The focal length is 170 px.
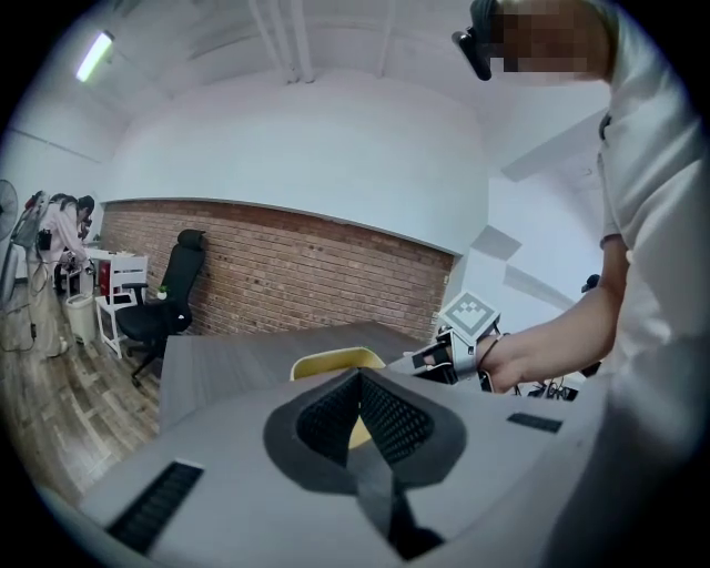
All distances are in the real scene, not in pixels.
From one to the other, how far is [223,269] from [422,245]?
5.464 feet

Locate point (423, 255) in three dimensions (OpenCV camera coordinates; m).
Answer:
(0.543, -0.239, 1.265)

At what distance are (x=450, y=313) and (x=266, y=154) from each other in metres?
1.561

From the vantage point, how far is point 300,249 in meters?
1.226

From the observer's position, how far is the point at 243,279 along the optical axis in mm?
1224

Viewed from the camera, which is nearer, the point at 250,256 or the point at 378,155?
the point at 378,155

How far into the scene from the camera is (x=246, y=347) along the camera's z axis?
50.0cm

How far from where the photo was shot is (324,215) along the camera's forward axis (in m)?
1.093

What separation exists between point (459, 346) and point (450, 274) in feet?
4.217

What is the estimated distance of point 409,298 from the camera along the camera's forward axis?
129.1 cm

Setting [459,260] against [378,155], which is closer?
[378,155]

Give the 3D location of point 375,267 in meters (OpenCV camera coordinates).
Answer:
(0.156, -0.136, 1.260)

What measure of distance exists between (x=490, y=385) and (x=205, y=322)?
191.5cm

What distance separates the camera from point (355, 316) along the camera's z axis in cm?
128.5

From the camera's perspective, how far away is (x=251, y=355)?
1.541 feet

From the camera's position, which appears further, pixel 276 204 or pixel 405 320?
pixel 405 320

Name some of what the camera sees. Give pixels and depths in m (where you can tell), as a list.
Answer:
- black office chair [166, 311]
- large container [333, 357]: 0.240 m

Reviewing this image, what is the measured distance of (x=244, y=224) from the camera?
1.188 m
